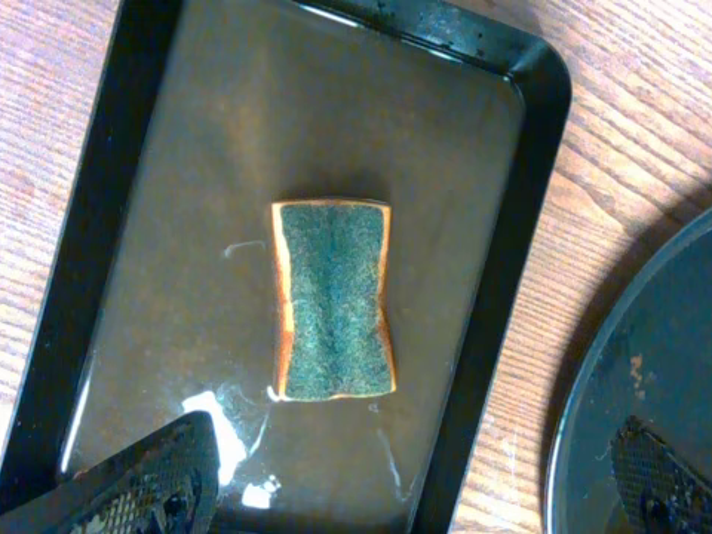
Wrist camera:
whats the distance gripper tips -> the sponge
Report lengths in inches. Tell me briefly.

Estimated at 5 in.

